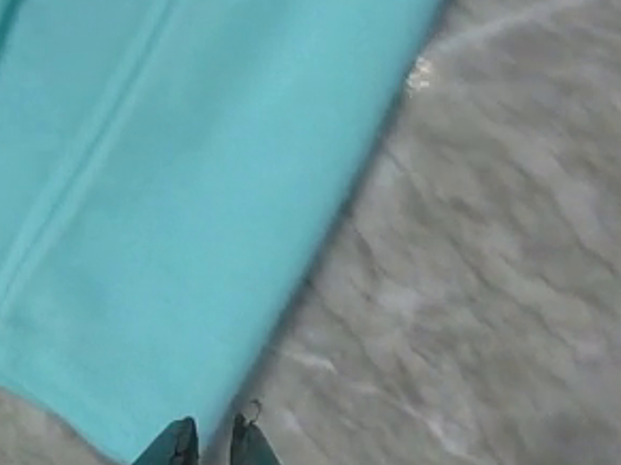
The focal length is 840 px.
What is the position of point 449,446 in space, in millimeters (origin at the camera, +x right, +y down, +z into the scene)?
(41, 64, 249)

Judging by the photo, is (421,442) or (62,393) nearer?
(421,442)

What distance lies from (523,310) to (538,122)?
0.174 ft

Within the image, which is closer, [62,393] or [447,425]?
[447,425]

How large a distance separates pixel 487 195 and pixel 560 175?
0.067 feet

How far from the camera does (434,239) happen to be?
0.252 metres

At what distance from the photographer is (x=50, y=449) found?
0.272m

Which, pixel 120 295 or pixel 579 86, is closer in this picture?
pixel 579 86

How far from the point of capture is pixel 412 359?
0.827 ft

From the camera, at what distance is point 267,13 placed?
0.853 ft

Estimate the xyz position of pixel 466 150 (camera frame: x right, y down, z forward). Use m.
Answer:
(0.044, -0.023, 0.251)

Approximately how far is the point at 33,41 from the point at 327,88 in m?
0.098

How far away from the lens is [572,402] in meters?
0.243

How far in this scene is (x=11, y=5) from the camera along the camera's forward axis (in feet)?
0.905

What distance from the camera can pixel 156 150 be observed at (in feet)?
0.867

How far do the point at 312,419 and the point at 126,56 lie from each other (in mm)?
127

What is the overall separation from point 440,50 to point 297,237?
0.067 m

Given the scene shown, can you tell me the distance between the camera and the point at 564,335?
0.802 ft

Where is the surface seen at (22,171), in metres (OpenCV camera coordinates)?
(-0.095, -0.020, 0.275)

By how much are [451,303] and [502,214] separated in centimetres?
2.9

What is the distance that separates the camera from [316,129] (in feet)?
0.839
